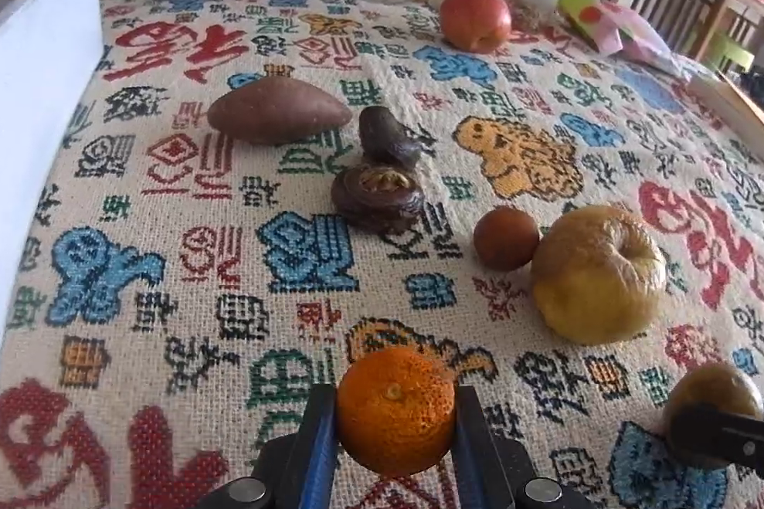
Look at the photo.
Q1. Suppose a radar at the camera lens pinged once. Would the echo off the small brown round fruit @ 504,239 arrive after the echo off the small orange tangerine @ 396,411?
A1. yes

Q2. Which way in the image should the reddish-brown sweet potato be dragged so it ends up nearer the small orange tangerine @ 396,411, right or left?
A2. right

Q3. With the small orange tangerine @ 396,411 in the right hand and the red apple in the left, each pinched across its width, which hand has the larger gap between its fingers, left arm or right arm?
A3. left arm

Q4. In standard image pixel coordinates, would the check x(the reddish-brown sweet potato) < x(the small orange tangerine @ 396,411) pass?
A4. yes

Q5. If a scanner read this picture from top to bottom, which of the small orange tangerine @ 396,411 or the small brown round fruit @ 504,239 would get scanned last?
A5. the small orange tangerine

